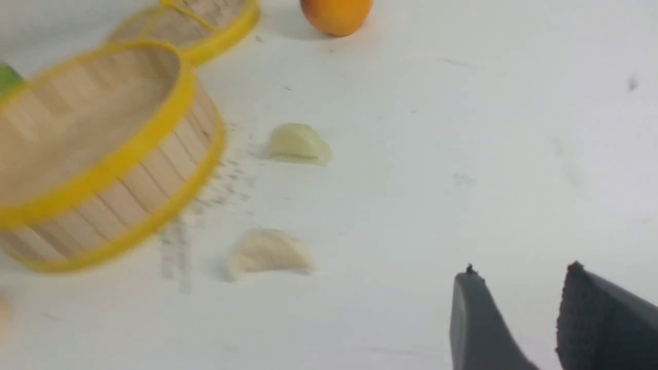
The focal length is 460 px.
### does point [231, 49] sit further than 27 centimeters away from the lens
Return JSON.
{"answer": true}

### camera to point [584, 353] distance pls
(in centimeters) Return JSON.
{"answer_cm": 11}

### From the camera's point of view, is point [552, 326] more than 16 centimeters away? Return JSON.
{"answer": true}

